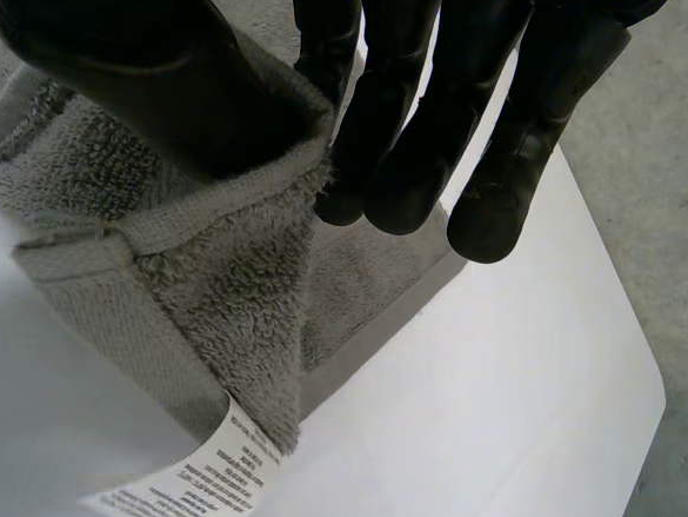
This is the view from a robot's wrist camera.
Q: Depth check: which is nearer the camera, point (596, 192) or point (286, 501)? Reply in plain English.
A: Point (286, 501) is closer.
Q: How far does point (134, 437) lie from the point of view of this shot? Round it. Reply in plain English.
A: Estimated at 0.18 metres.
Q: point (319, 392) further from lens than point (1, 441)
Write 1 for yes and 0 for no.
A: 1
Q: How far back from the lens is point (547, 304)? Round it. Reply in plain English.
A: It's roughly 0.47 metres from the lens.
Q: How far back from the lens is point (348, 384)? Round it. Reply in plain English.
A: It's roughly 0.27 metres from the lens.
